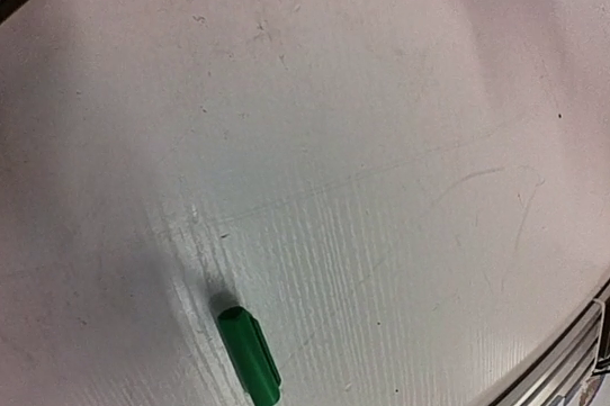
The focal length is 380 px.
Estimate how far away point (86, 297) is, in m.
0.113
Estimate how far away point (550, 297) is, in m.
0.259
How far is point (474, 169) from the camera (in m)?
0.186
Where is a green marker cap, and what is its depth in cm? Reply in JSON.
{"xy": [241, 333], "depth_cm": 13.4}
